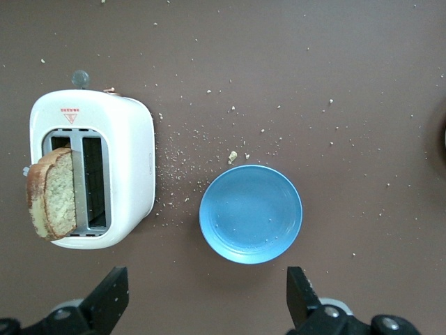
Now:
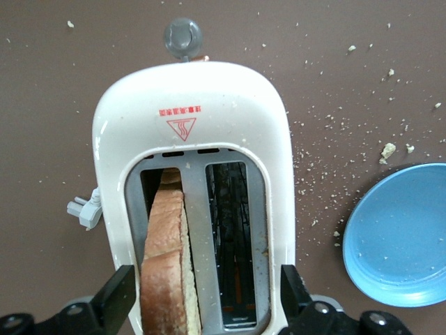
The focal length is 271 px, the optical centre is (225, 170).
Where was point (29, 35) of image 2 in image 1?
[17, 64]
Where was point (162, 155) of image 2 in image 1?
[62, 130]
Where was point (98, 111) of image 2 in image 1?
[34, 106]
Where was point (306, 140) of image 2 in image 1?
[181, 144]
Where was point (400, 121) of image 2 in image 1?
[240, 138]
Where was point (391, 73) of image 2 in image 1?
[233, 108]
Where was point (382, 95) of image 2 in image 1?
[228, 121]
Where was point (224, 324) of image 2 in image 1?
[89, 226]
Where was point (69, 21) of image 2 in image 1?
[42, 59]
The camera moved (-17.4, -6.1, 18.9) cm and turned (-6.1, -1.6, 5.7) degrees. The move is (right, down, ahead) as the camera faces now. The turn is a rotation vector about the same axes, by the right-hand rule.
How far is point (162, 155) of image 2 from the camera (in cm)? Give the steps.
Same point in image 1: (62, 130)
Lens distortion: small
With the camera's turn undone = (62, 130) rotated by (6.1, 1.6, -5.7) degrees = (65, 117)
Disparity in x = 65 − 162 = -97 px
Pixels from centre = 65 − 225 = -160 px
Depth = (focal length × move right − pixels from centre × move ahead) / disparity = (271 × (-17.4) − (-160) × 18.9) / (-97) = (-4715.4 − (-3024)) / (-97) = -1691.4 / (-97) = 17.4 cm
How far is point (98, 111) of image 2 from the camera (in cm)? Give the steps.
Same point in image 1: (34, 106)
Lens distortion: small
With the camera's turn undone = (34, 106) rotated by (6.1, 1.6, -5.7) degrees = (33, 96)
Disparity in x = 33 − 98 = -65 px
Pixels from centre = 33 − 225 = -192 px
Depth = (focal length × move right − pixels from centre × move ahead) / disparity = (271 × (-17.4) − (-192) × 18.9) / (-65) = (-4715.4 − (-3628.8)) / (-65) = -1086.6 / (-65) = 16.7 cm
